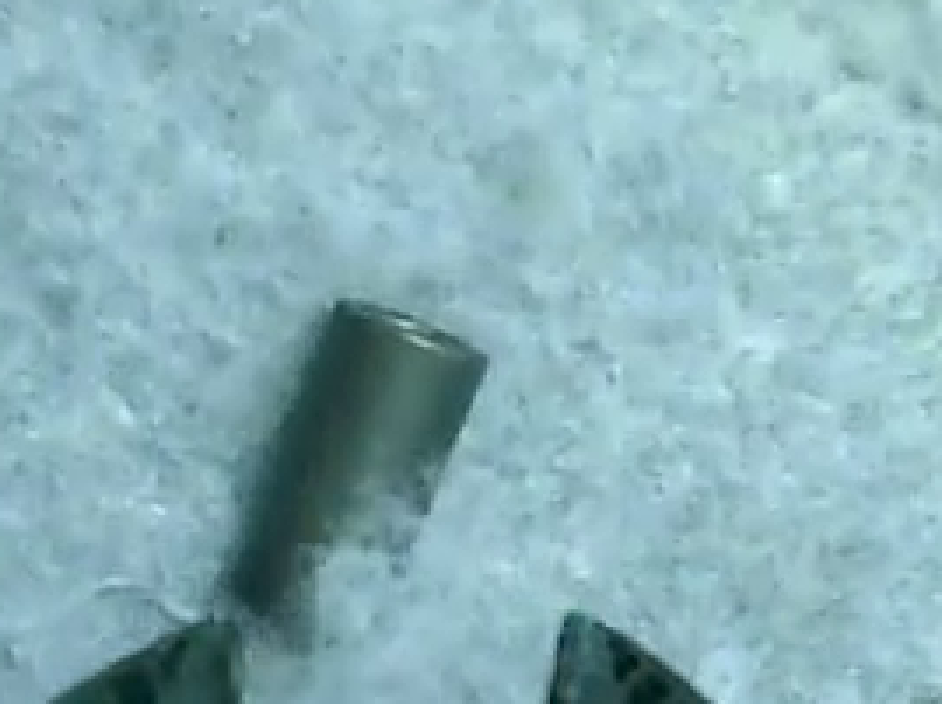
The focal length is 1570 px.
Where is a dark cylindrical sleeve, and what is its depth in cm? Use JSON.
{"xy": [369, 443], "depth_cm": 16.7}
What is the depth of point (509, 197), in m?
0.18
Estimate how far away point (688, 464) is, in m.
0.18
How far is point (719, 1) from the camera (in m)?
0.17
